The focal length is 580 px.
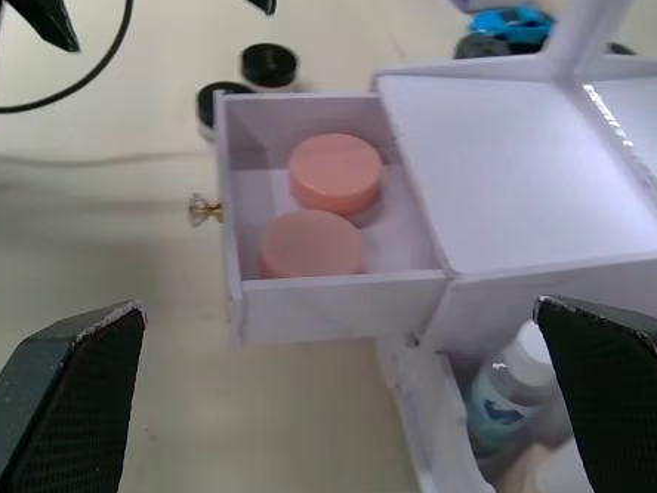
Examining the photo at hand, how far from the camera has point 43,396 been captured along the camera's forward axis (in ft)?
0.21

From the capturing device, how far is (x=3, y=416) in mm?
61

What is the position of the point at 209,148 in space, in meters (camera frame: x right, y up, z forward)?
(-0.097, 0.080, 0.472)

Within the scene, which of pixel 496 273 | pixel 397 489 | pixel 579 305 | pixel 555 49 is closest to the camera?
pixel 579 305

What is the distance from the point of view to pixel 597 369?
0.290ft

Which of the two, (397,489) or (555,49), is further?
(555,49)

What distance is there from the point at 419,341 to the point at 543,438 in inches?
2.91

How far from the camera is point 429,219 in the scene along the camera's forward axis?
0.940ft

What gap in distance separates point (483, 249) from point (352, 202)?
8.5 centimetres

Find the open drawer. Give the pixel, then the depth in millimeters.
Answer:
[314, 231], 313 millimeters

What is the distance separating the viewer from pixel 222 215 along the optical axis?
301mm

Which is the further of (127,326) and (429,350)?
(429,350)

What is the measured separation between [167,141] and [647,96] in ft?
1.13

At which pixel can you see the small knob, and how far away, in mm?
[206, 208], 311 mm

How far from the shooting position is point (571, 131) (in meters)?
0.35

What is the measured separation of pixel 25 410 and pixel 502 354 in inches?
9.57

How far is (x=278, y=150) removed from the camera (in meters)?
0.36

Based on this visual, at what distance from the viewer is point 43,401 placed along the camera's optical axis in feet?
0.21

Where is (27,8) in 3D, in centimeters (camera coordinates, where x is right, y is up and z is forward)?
(-11.8, 9.3, 22.1)
